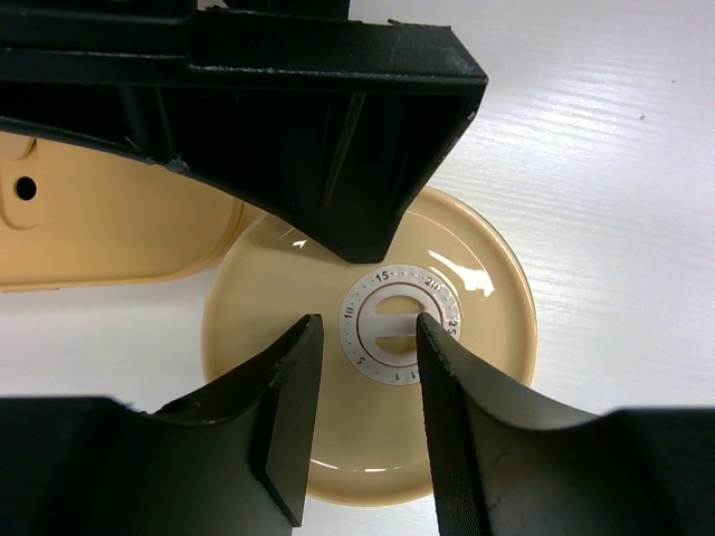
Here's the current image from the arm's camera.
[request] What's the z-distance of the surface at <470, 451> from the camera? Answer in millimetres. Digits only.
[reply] 68
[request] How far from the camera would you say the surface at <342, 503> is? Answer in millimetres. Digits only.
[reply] 151
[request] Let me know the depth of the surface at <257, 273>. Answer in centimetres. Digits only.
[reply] 14.8
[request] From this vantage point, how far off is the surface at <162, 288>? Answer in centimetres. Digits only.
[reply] 21.6
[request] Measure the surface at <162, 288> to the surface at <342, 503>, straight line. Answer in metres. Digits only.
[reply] 0.134
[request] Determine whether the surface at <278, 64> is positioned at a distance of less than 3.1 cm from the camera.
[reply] No
